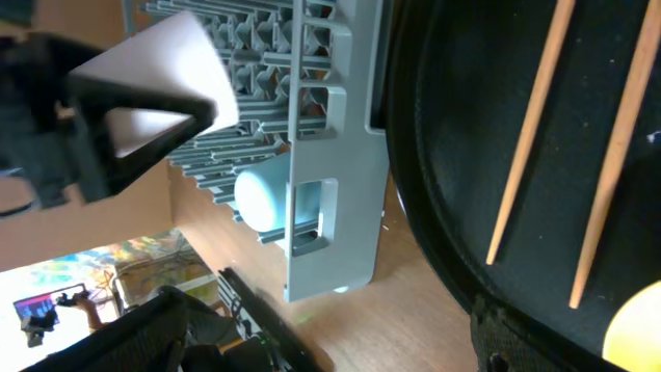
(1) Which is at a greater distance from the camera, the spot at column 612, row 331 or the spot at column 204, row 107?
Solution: the spot at column 204, row 107
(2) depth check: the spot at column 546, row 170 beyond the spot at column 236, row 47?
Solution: nope
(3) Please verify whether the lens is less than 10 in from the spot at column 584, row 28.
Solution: yep
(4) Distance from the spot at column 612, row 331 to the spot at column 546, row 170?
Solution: 3.6 in
